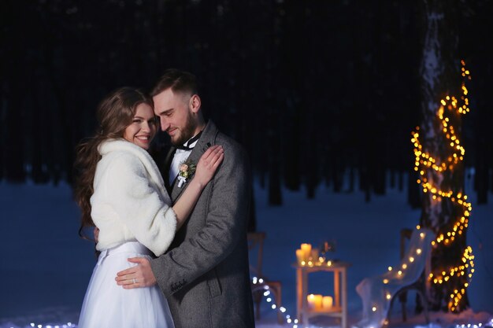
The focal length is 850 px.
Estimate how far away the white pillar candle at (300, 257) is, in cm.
882.8
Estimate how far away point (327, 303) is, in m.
8.73
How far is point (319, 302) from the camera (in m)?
8.73
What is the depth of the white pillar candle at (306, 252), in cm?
882.0
